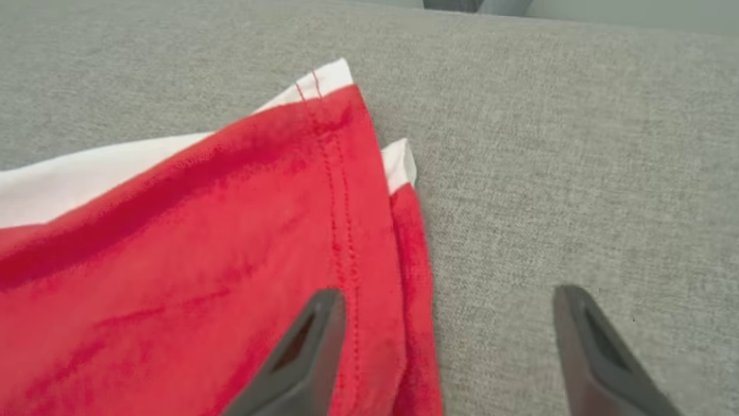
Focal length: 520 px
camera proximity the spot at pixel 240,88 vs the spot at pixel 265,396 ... The spot at pixel 265,396
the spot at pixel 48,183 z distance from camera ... 18.9 centimetres
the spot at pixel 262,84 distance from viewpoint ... 22.2 centimetres
